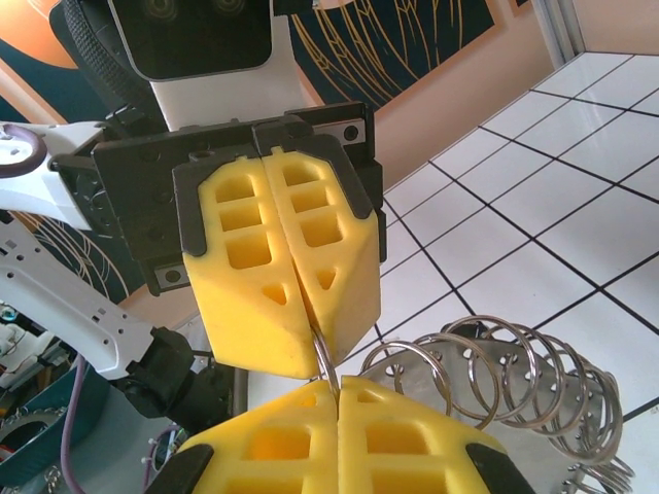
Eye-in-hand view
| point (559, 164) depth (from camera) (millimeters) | 500 |
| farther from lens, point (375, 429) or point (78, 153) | point (78, 153) |
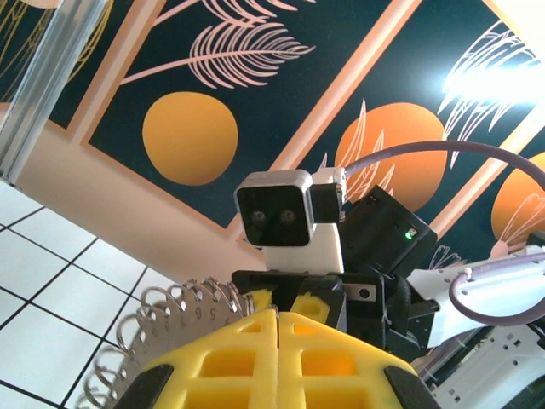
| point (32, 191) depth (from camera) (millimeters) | 649 |
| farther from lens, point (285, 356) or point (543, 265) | point (543, 265) |
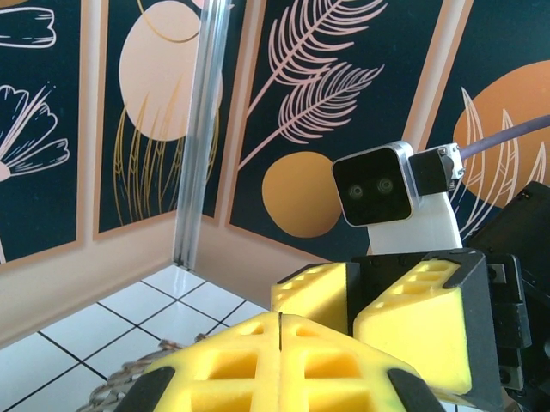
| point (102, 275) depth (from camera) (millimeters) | 640 |
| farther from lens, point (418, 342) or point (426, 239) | point (426, 239) |
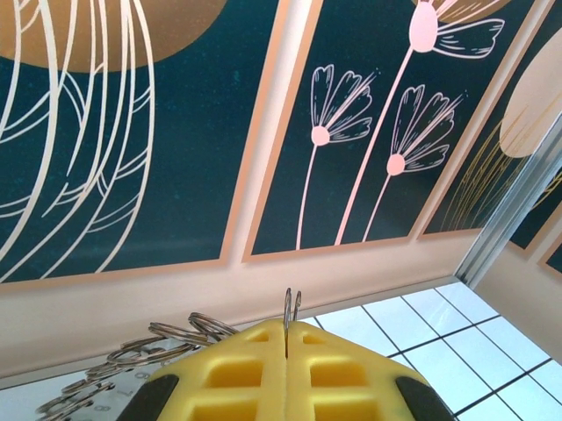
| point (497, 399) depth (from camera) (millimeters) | 494 |
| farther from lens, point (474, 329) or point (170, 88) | point (474, 329) |
